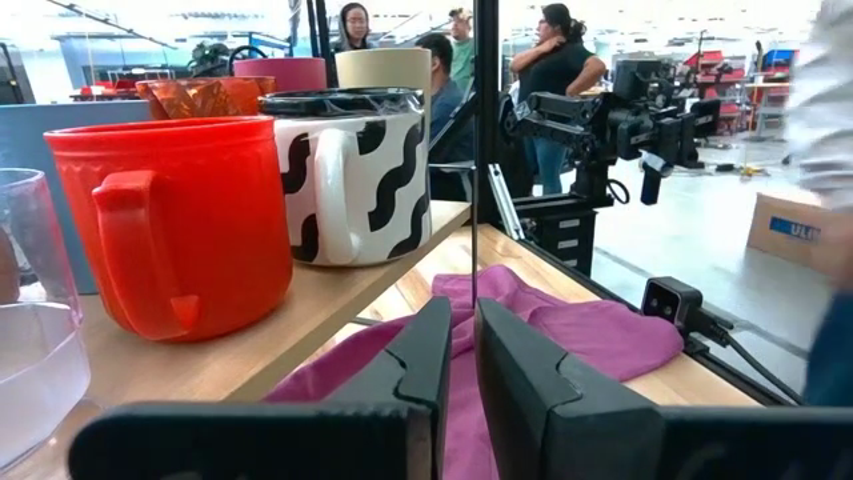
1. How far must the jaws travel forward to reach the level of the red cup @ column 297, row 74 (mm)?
276
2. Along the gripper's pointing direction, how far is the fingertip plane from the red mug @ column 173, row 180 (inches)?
2.1
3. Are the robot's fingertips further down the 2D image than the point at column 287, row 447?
no
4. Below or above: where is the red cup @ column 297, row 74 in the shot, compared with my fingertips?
above
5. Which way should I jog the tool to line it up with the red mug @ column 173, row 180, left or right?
left
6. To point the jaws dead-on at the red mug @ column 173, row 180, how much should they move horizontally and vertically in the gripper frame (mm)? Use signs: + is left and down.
[+101, -24]
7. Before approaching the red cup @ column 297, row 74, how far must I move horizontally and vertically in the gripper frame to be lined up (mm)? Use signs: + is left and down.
[+117, -66]
